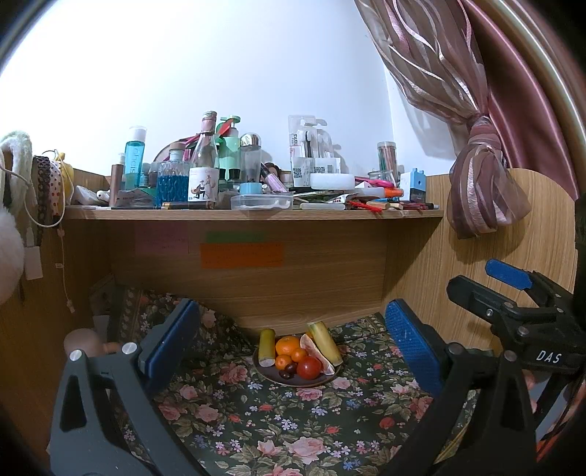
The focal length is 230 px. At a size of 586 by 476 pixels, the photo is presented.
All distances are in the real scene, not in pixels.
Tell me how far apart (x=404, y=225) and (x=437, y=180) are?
0.16m

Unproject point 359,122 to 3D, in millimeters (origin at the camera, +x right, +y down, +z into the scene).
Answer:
(200, -343, 594)

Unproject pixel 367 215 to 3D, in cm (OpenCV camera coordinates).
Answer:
(12.7, -3.5, 36.8)

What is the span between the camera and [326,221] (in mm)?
585

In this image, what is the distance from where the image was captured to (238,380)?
37.8cm

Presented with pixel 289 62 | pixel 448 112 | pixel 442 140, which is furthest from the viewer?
pixel 289 62

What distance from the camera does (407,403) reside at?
27.6cm

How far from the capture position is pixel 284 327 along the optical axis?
58.6 centimetres

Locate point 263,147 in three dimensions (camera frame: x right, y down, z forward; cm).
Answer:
(-7.5, -22.6, 53.4)

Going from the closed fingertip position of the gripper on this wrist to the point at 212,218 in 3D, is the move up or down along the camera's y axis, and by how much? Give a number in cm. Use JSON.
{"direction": "up", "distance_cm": 6.0}

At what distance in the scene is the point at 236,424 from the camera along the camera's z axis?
25.4 centimetres

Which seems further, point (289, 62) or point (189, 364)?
point (289, 62)

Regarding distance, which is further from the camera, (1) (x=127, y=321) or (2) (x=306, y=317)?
(2) (x=306, y=317)

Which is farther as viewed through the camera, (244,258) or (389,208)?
(244,258)

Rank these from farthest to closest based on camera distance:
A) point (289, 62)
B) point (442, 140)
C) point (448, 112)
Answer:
point (289, 62) → point (442, 140) → point (448, 112)

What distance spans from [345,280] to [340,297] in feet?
0.17

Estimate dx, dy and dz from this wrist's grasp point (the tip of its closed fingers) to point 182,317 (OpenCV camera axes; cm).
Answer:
(-4.8, 0.1, -4.5)

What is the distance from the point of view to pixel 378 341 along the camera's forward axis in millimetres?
522

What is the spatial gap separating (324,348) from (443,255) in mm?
334

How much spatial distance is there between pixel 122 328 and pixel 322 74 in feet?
2.70

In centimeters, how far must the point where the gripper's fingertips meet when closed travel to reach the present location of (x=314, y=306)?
50.3

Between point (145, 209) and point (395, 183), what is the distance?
51.6 centimetres

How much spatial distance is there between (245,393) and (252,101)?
0.67 metres

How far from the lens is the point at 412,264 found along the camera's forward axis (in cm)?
52.8

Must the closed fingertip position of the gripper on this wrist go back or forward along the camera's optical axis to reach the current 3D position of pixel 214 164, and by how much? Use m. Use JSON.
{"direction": "forward", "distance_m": 0.205}

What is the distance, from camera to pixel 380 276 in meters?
0.65

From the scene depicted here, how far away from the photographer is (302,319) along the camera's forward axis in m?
0.60
